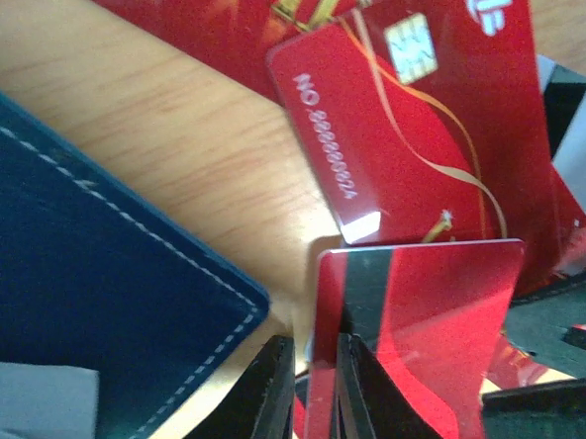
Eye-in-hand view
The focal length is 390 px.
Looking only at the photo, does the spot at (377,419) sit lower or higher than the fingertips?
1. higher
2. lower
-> 2.
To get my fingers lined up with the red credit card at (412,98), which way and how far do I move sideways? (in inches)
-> Right 0.8 in.
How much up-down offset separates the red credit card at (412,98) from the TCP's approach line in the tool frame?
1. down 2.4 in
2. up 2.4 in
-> 2.
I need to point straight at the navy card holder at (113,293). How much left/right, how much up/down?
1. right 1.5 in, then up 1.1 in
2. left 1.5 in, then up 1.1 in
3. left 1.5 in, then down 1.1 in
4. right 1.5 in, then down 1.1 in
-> 2.
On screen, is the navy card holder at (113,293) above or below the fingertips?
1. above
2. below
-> 1.
